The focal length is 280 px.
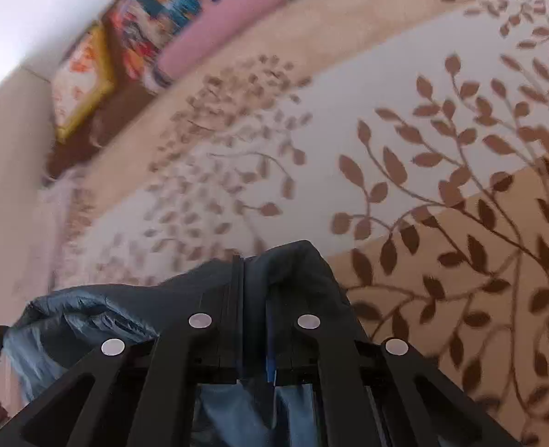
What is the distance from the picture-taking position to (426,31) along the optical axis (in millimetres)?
271

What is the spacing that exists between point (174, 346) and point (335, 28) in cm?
47.1

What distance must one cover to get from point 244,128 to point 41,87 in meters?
1.497

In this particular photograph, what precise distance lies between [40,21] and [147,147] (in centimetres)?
117.2

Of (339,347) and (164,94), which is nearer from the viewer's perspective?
(339,347)

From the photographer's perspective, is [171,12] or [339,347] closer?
[339,347]

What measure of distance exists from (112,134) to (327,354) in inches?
35.46

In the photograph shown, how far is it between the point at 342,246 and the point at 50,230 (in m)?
0.903

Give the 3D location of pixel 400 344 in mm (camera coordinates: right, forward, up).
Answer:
(37, 72, -36)

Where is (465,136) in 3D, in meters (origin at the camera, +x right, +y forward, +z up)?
(0.181, 0.213, 0.075)

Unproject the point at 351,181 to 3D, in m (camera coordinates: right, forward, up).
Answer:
(0.076, 0.271, 0.040)

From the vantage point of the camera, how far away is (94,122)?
2.558ft

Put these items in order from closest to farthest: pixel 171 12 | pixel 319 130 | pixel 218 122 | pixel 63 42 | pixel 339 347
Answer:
pixel 339 347
pixel 319 130
pixel 218 122
pixel 171 12
pixel 63 42

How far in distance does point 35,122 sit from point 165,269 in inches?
51.33

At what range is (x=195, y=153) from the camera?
1.452 feet

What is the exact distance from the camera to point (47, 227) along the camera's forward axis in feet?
2.363

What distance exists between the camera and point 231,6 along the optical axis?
0.509 m

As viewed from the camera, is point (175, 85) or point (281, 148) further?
point (175, 85)

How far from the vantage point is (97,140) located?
769 millimetres

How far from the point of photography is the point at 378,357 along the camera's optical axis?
0.239ft

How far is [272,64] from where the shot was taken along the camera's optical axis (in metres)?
0.420

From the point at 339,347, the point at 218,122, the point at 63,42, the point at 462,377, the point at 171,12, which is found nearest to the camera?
the point at 339,347

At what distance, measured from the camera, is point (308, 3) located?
1.455 ft
